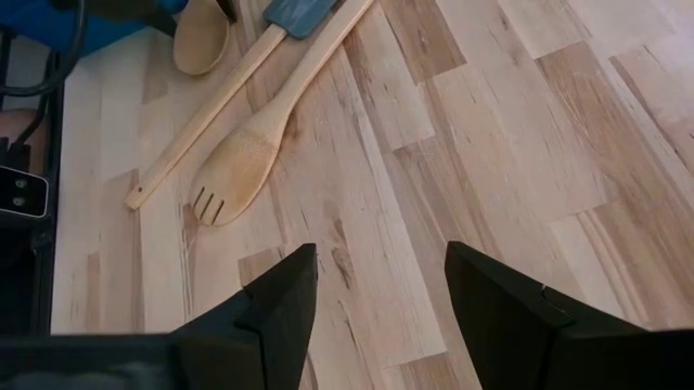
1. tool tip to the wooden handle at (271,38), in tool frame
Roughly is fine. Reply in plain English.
About 9 cm to the left, 8 cm up and 27 cm forward.
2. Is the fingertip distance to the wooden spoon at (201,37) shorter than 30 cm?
No.
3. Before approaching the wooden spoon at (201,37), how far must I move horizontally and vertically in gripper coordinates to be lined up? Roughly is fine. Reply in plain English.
In the gripper frame, pointing the fingers straight at the wooden spoon at (201,37) calls for a shift of 17 cm to the left and 8 cm up.
